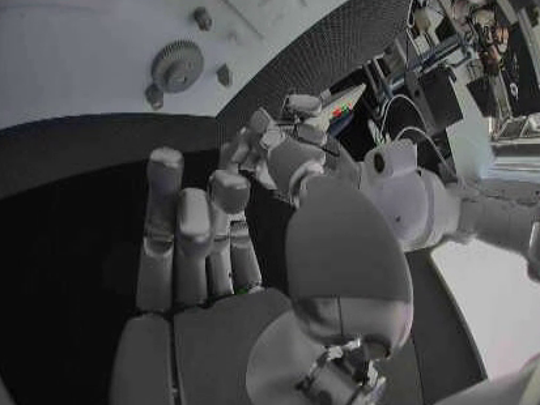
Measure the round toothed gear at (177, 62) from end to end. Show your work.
Real span ≈ 4.7 cm
Edge pixels: (177, 41), (177, 92)
Apparent span = 92 − 41 = 51 px
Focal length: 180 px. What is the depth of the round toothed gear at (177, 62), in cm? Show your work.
Distance = focal length × real span / apparent span = 180 × 4.7 / 51 = 16.6 cm
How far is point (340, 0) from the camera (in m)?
0.186
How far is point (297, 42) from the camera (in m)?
0.253
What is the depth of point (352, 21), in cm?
24.8
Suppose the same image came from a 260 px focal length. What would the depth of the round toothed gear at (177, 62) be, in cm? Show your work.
Distance = focal length × real span / apparent span = 260 × 4.7 / 51 = 24.0 cm
